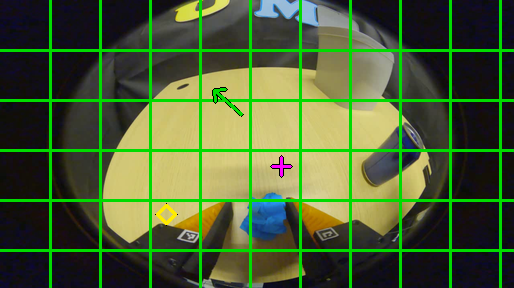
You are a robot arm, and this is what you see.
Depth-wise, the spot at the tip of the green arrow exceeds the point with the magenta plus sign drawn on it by 196 millimeters.
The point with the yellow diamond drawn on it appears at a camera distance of 139 millimeters.
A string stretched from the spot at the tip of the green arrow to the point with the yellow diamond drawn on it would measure 428 millimeters.
